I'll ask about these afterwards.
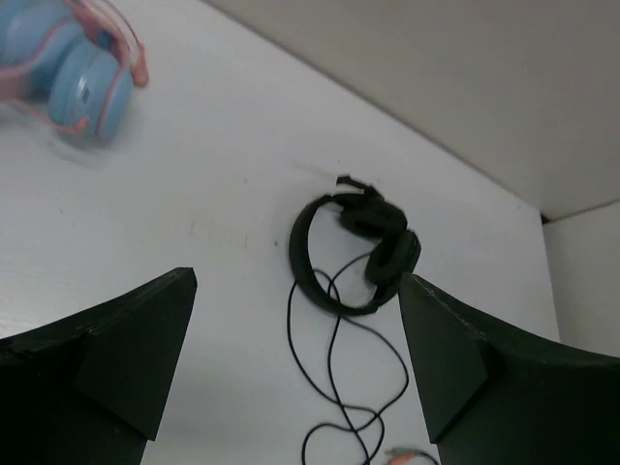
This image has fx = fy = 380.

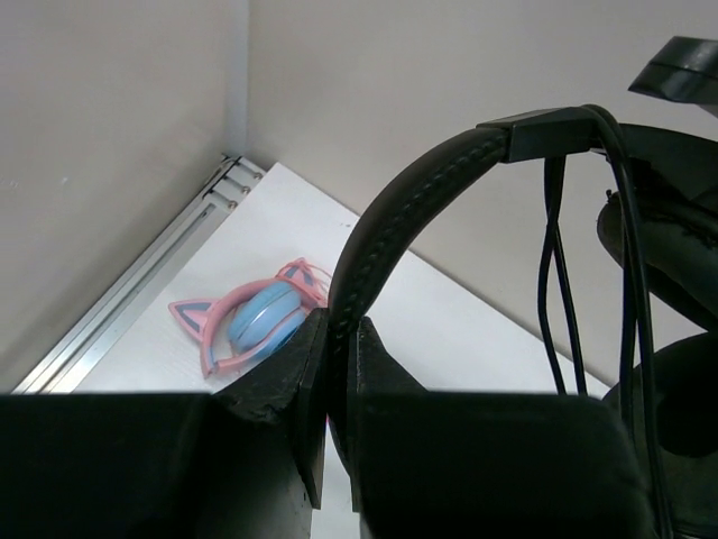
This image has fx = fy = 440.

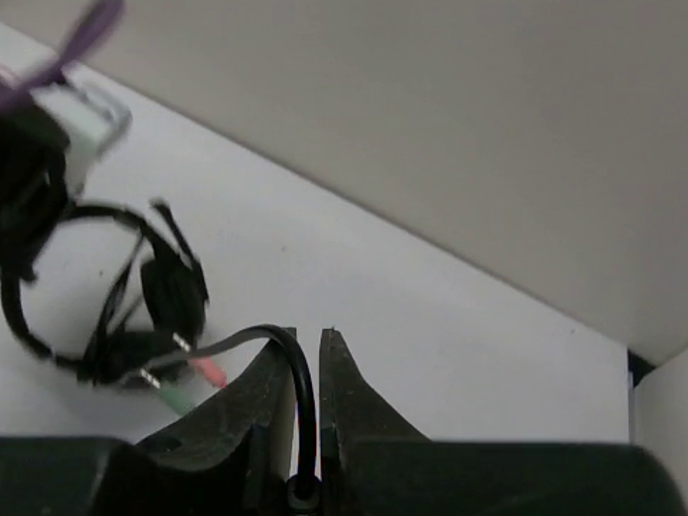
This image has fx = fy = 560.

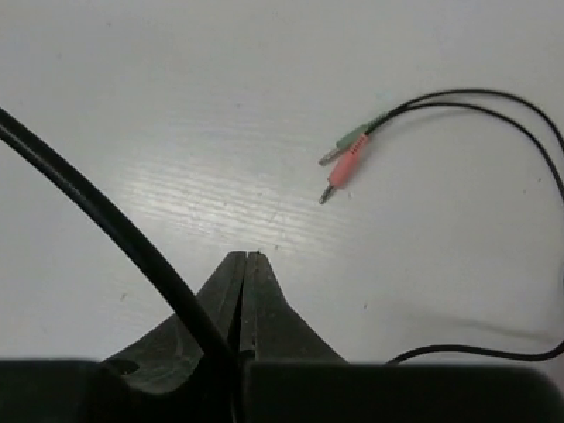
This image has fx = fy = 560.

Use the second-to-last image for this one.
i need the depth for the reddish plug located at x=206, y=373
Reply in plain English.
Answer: The depth of the reddish plug located at x=206, y=373 is 57.7 centimetres.
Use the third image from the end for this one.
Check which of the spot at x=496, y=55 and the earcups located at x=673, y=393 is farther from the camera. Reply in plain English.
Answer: Out of the spot at x=496, y=55 and the earcups located at x=673, y=393, the one further from the camera is the spot at x=496, y=55.
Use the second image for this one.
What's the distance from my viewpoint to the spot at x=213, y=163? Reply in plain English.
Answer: From the lens, the spot at x=213, y=163 is about 59.6 centimetres away.
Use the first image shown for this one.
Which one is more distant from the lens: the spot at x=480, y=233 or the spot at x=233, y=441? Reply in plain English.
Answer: For the spot at x=480, y=233 versus the spot at x=233, y=441, the deeper object is the spot at x=480, y=233.
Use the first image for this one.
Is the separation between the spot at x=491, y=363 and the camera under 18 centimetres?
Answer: yes
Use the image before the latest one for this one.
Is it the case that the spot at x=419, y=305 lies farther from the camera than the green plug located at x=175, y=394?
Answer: yes
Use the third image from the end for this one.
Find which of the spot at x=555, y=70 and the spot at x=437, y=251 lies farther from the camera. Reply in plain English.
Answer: Comparing how far the spot at x=555, y=70 and the spot at x=437, y=251 are from the camera, the farther is the spot at x=437, y=251.
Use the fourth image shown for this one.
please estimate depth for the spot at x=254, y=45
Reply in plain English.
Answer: Relative to the camera, the spot at x=254, y=45 sits at a depth of 34.0 centimetres.
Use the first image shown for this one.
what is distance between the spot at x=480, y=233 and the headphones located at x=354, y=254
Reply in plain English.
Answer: The straight-line distance between the spot at x=480, y=233 and the headphones located at x=354, y=254 is 33.8 centimetres.
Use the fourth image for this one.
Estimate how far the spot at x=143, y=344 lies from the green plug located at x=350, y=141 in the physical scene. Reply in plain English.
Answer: The distance from the green plug located at x=350, y=141 to the spot at x=143, y=344 is 25.1 centimetres.
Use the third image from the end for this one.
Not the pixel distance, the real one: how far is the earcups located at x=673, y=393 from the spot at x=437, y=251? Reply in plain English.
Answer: A straight line from the earcups located at x=673, y=393 to the spot at x=437, y=251 would be 43.9 centimetres long.
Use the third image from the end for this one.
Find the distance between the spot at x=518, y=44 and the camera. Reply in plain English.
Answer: Looking through the camera, the spot at x=518, y=44 is about 34.6 centimetres away.
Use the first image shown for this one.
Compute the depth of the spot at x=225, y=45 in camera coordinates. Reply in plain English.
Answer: Measured from the camera, the spot at x=225, y=45 is 51.2 centimetres away.
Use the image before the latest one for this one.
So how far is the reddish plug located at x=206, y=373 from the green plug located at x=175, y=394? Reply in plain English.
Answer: Taking depth into account, the reddish plug located at x=206, y=373 and the green plug located at x=175, y=394 are 3.8 centimetres apart.
